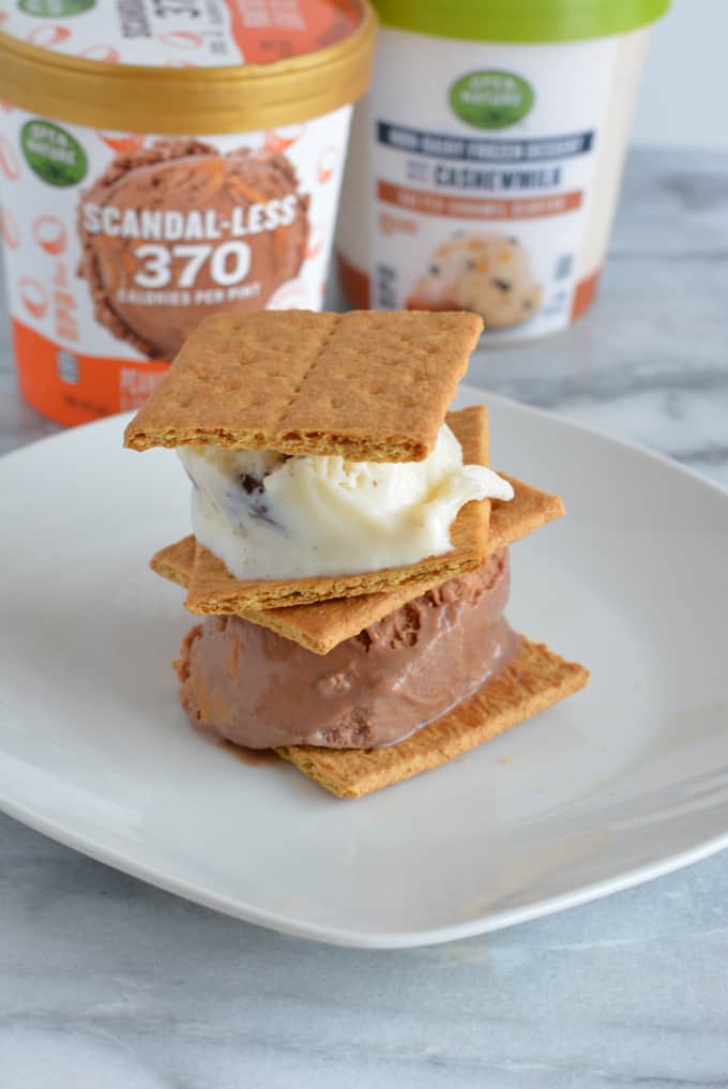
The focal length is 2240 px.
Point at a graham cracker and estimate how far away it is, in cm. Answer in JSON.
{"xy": [366, 607], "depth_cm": 44.9}
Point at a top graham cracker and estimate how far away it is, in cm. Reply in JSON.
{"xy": [314, 382], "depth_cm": 45.1}
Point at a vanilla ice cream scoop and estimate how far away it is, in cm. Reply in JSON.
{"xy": [328, 507], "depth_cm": 44.9}
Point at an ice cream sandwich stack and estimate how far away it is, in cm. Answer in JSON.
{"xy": [347, 546], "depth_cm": 45.1}
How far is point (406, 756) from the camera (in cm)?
46.2
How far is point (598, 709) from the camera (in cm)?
48.2
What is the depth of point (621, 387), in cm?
68.9
